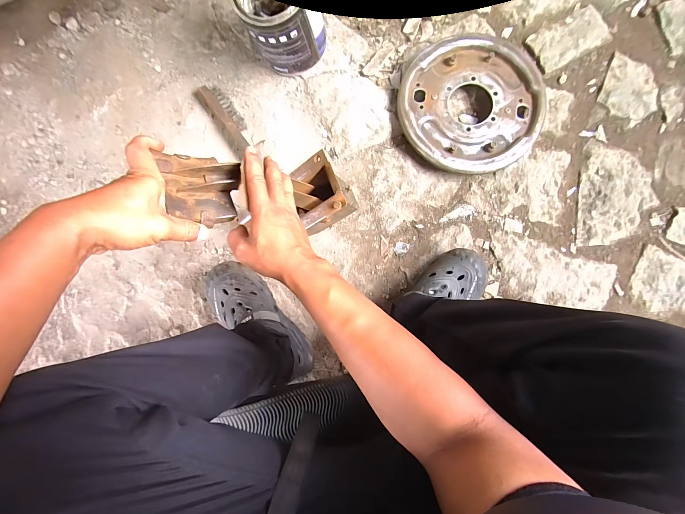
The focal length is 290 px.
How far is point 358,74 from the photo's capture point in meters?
0.653

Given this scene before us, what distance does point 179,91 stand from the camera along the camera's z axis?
654 mm

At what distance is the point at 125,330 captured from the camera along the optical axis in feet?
2.033

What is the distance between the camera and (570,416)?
0.701 feet

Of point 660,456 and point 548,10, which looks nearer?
point 660,456

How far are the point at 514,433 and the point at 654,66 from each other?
888 mm

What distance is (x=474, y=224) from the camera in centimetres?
63.4

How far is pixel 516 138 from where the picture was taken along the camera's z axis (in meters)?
0.610

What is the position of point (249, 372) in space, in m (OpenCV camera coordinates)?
(-0.137, 0.170, 0.432)

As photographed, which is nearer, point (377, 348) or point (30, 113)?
point (377, 348)

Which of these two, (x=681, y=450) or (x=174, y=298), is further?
(x=174, y=298)

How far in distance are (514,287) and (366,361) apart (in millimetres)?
472

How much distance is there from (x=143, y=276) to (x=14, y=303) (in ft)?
1.621

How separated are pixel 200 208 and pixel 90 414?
21.2 centimetres

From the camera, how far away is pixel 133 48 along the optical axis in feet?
2.174

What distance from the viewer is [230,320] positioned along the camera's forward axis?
56.0 cm

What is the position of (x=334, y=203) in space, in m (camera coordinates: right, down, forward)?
(-0.012, -0.084, 0.462)

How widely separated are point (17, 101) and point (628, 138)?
134.9cm

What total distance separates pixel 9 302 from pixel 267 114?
0.580m

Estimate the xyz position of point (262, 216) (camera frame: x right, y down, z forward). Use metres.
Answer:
(-0.090, -0.045, 0.329)

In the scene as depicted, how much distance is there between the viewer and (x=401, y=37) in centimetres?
68.2
